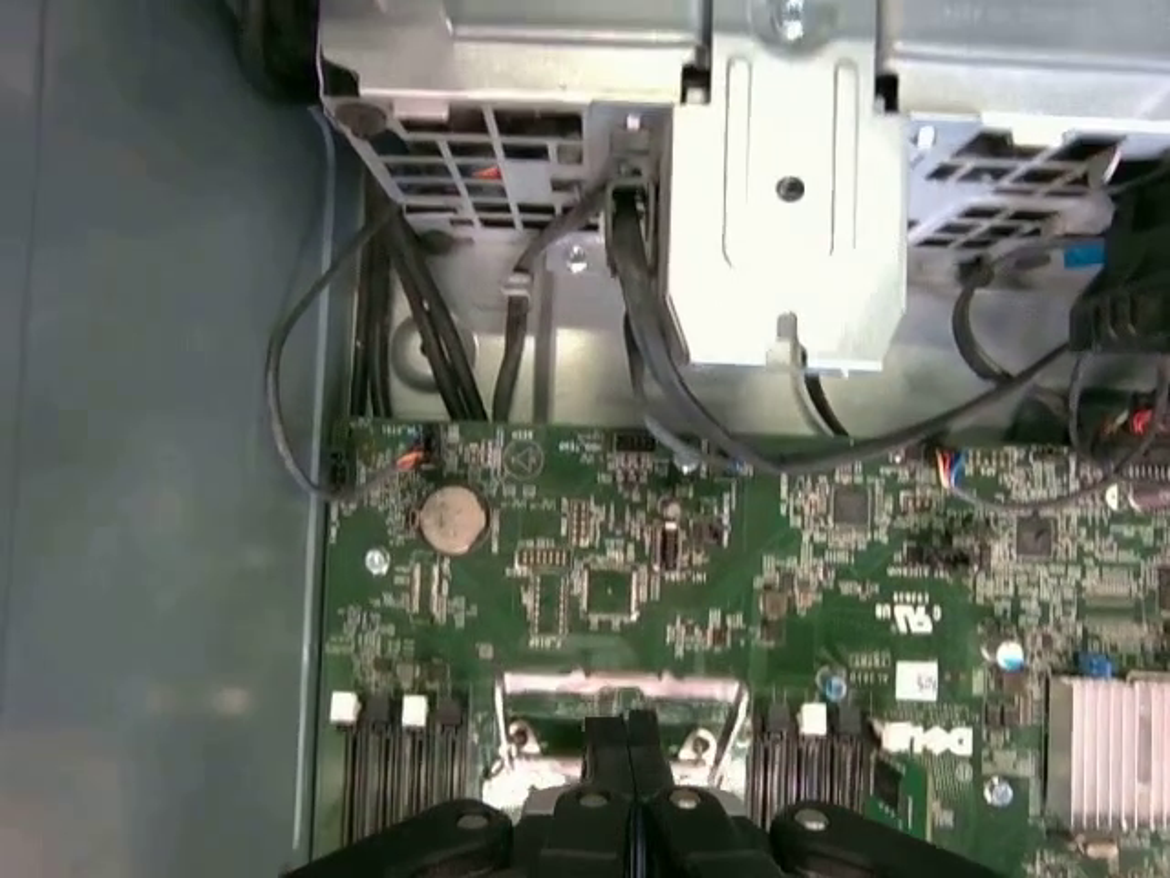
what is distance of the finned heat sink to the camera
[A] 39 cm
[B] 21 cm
B

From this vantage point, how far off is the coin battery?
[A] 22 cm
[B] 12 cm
A

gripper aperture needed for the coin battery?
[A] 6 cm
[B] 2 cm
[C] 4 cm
B

